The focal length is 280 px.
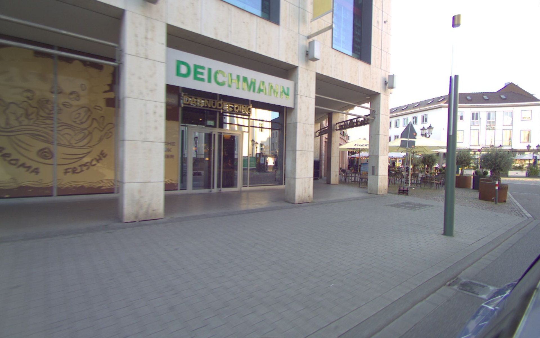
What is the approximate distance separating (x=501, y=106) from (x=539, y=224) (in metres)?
51.2

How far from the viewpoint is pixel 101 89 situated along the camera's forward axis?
837 centimetres

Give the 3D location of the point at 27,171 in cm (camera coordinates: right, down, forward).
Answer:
(-630, 13, 735)

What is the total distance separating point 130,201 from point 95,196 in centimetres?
329

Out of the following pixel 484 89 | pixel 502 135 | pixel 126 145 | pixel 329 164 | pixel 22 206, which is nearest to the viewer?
pixel 126 145

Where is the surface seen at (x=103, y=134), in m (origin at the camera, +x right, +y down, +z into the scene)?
(-4.89, -0.90, 8.38)

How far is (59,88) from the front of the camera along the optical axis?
7747 millimetres

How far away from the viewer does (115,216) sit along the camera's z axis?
20.5ft

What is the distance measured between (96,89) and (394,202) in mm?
10136

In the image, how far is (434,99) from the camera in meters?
53.0

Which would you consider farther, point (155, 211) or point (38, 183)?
point (38, 183)

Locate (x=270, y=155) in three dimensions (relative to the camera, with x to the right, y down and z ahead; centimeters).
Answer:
(21, -43, 1255)

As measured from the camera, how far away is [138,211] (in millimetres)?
5963

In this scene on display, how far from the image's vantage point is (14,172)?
7.20 metres

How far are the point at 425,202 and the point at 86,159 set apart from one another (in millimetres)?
11084

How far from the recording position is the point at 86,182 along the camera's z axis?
818 centimetres

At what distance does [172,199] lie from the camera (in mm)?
8662

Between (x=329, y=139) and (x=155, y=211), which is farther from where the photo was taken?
(x=329, y=139)

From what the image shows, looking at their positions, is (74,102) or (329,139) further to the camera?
(329,139)

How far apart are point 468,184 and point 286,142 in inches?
607

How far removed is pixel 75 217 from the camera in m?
6.04

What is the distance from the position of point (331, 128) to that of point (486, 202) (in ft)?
27.8

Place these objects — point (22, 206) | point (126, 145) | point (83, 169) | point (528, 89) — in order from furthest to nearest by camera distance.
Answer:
1. point (528, 89)
2. point (83, 169)
3. point (22, 206)
4. point (126, 145)
